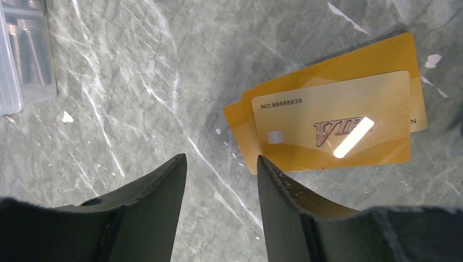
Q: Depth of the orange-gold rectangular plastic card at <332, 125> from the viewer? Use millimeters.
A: 142 mm
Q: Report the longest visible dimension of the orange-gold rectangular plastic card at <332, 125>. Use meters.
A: 0.087 m
